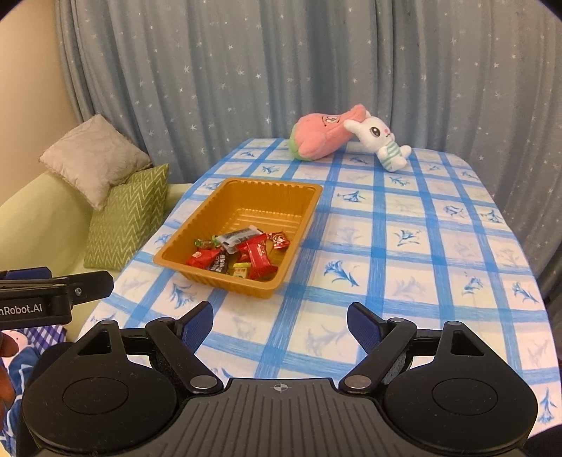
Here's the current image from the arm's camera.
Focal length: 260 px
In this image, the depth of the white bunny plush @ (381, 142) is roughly 59.8 cm.
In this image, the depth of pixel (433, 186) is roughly 58.2 cm.
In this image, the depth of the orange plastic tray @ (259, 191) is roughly 54.0 cm.
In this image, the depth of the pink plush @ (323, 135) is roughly 65.0 cm.
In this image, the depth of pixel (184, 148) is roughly 116.8 cm.
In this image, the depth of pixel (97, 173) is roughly 89.9 cm.
